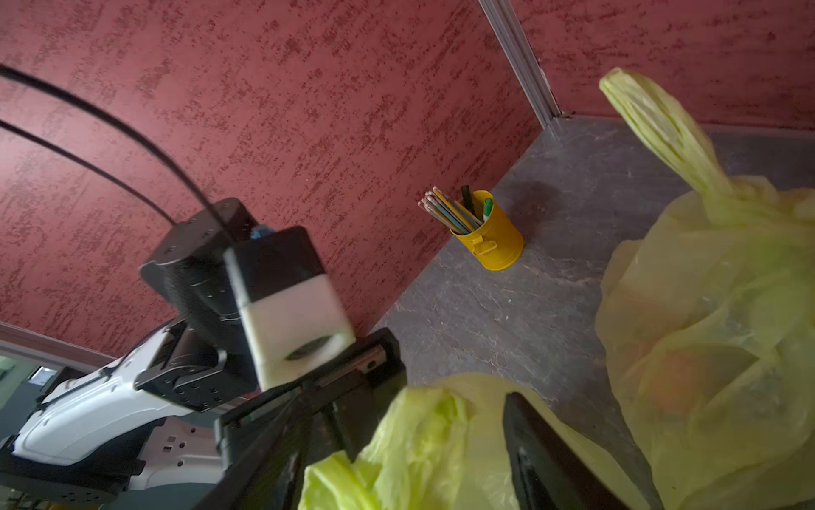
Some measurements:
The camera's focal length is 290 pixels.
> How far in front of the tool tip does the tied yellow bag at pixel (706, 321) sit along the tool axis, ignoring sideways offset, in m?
Roughly 0.10 m ahead of the tips.
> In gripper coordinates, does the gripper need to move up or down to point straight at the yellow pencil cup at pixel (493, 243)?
Move the gripper down.
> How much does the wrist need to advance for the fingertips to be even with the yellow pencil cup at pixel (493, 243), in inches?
Something like 15 in.
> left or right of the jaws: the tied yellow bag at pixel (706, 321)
From what I can see, right.
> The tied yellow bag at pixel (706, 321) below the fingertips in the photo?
No.
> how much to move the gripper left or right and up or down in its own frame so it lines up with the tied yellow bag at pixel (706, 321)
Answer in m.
It's 0.21 m to the right and 0.04 m down.
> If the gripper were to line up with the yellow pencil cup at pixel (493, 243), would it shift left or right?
Right, I think.
